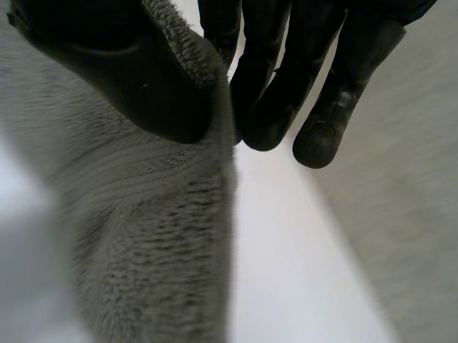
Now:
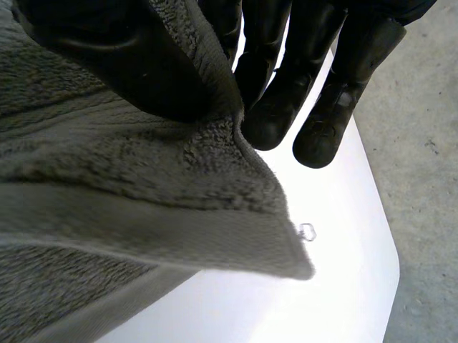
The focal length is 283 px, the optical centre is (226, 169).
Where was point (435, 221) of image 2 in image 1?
[417, 308]
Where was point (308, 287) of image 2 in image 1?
out of view
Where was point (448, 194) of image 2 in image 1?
[421, 280]
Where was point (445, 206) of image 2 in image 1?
[422, 291]
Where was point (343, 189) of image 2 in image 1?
[322, 292]
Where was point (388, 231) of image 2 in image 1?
[377, 321]
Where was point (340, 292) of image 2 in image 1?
out of view
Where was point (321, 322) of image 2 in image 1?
out of view
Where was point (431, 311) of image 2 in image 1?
out of view
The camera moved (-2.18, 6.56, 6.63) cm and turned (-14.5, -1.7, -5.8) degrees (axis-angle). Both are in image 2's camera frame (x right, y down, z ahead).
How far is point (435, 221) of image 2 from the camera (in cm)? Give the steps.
Match in image 1: (417, 308)
Lens distortion: small
Corrected for the turn = (417, 308) rotated by (14.5, 1.7, 5.8) degrees = (400, 246)
Shift in x = 400 - 435 = -35 px
Pixels from centre = 400 - 226 = 174 px
Depth = (focal length * move right - pixels from centre * move ahead) / shift = (283 * (-2.18) - 174 * 6.63) / (-35) = (-616.94 - 1153.62) / (-35) = -1770.56 / (-35) = 50.6 cm
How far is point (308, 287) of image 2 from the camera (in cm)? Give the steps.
Match in image 1: out of view, so can't triangulate
Estimated depth: about 29.3 cm
